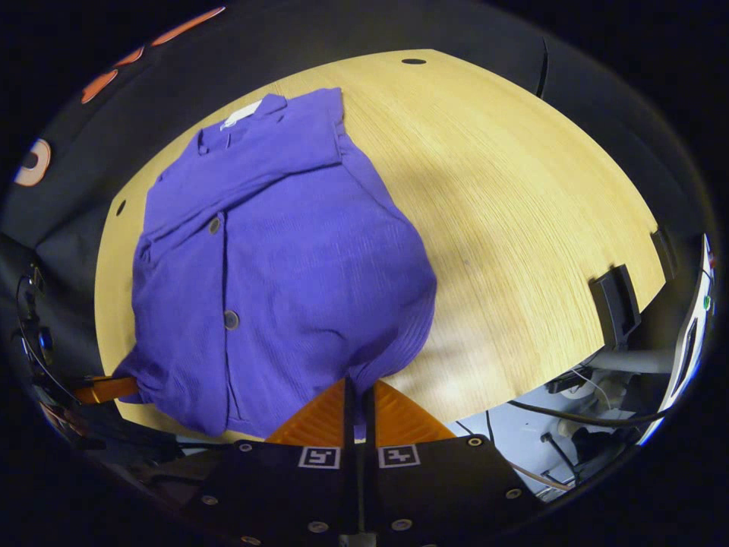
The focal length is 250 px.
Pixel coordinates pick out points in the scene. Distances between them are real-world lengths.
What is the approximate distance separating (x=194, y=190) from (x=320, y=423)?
1.194ft

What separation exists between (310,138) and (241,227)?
16.1 cm

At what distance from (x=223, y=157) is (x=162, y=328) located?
301 mm

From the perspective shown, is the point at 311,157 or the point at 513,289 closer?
the point at 513,289

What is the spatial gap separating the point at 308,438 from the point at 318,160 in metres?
0.283

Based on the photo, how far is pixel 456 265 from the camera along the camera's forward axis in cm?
19.5

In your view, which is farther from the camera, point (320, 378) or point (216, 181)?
point (216, 181)

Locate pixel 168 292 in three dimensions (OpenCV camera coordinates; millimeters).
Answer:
(-245, 25, 231)

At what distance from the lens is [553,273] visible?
176mm

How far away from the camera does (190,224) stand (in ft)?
0.799

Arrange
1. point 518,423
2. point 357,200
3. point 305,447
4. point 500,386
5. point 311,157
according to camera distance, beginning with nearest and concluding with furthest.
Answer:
point 305,447
point 500,386
point 357,200
point 311,157
point 518,423

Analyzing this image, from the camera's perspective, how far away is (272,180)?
24.5cm

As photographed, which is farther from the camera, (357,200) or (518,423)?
(518,423)

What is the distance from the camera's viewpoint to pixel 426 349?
0.596ft

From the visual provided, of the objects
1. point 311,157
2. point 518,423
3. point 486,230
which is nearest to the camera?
point 486,230

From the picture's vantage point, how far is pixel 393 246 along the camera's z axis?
0.204 meters

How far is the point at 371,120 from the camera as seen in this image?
26.5cm

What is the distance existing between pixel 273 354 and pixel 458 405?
0.545 feet

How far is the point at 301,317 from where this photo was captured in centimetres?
19.9

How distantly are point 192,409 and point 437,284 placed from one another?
306 mm

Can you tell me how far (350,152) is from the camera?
0.813 feet

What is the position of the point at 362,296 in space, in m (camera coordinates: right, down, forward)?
(-0.001, 0.021, 0.196)

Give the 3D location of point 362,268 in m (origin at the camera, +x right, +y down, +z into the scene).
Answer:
(-0.002, -0.005, 0.203)
